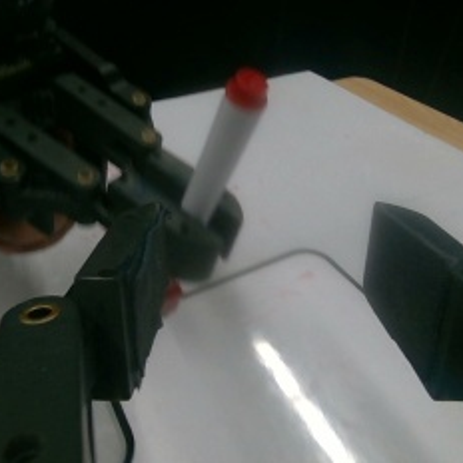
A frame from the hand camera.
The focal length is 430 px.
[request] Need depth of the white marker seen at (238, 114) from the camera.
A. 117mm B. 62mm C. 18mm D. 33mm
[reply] A
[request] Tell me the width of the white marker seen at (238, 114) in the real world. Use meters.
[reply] 0.010m.
